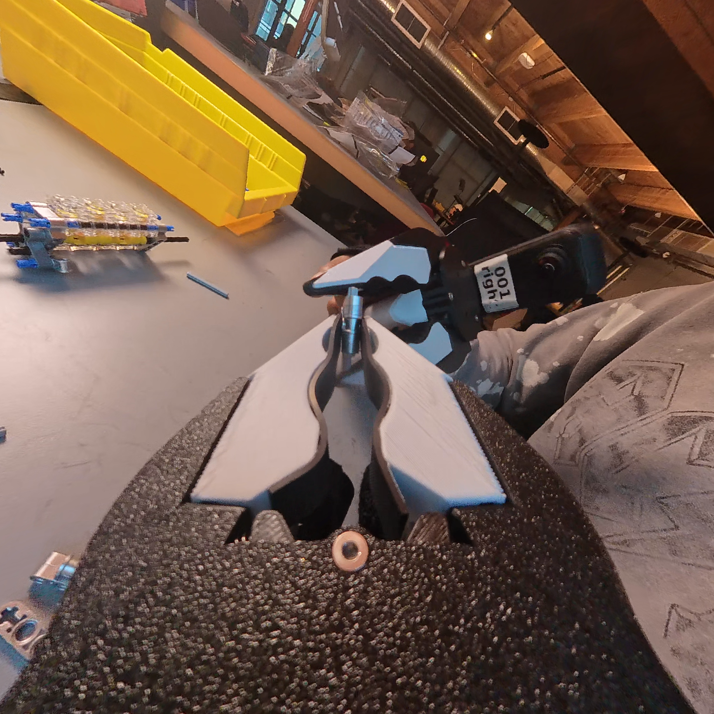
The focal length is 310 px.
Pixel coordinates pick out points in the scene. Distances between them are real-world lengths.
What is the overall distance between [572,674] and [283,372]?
8.5 centimetres

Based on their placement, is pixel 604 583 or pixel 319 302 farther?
pixel 319 302

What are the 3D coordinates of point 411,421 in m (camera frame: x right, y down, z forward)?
(0.015, 0.017, 0.082)

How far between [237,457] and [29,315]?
0.669 feet

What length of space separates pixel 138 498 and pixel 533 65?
6591 millimetres

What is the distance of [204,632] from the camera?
4.4cm

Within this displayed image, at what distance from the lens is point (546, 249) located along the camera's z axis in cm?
19.9

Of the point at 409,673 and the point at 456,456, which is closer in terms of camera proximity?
the point at 409,673

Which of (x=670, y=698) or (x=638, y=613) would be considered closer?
(x=670, y=698)

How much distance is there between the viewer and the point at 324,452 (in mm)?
79

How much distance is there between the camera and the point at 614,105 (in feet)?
10.554

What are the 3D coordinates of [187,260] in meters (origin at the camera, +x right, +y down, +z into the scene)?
(-0.167, -0.095, 0.308)

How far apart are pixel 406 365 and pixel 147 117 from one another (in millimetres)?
418

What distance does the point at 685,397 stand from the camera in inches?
9.02

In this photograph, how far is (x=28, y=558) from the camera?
121 mm

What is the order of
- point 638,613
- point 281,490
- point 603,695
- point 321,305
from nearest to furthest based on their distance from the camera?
point 603,695 → point 281,490 → point 638,613 → point 321,305

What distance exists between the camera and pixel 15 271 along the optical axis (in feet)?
0.645

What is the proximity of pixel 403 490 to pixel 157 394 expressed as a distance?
0.186 m

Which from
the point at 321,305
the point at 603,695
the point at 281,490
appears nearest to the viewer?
the point at 603,695

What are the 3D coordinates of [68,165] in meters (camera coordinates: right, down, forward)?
(-0.279, -0.186, 0.301)

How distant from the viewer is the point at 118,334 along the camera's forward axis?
20.9 cm

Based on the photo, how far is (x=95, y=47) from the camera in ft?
0.993

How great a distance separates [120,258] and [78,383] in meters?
0.134
